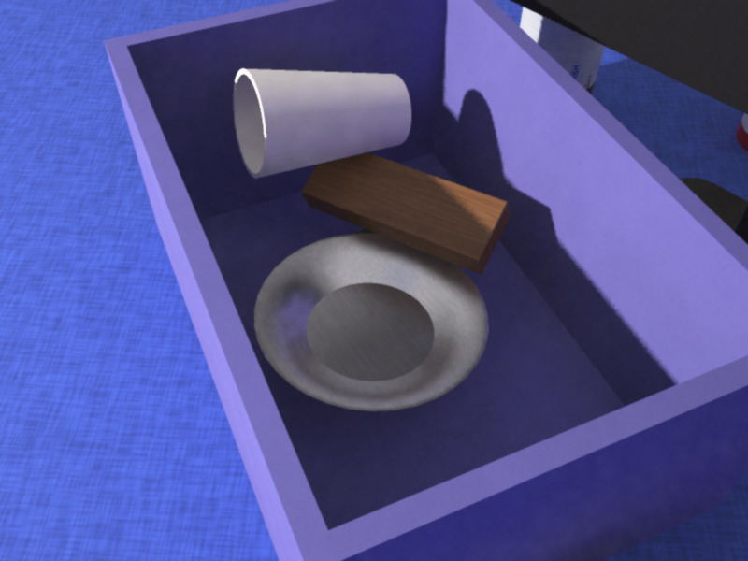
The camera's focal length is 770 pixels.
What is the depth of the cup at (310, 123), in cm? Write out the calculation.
True size ≈ 12.3 cm
Opposite edges: (235, 123), (409, 123)
Size in pixels = 409 − 235 = 174 px
Depth = focal length × true size / size in pixels = 770 × 12.3 / 174 = 54.4 cm
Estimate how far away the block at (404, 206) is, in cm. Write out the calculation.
True size ≈ 5.1 cm
Opposite edges: (391, 239), (419, 170)
Size in pixels = √((419 − 391)² + (239 − 170)²) = 74 px
Depth = focal length × true size / size in pixels = 770 × 5.1 / 74 = 53.1 cm
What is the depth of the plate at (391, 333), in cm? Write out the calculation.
True size ≈ 14.9 cm
Opposite edges: (263, 283), (474, 366)
Size in pixels = √((474 − 263)² + (366 − 283)²) = 227 px
Depth = focal length × true size / size in pixels = 770 × 14.9 / 227 = 50.5 cm
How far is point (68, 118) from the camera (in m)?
0.72
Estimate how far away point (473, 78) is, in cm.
57.5
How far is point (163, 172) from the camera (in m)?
0.42
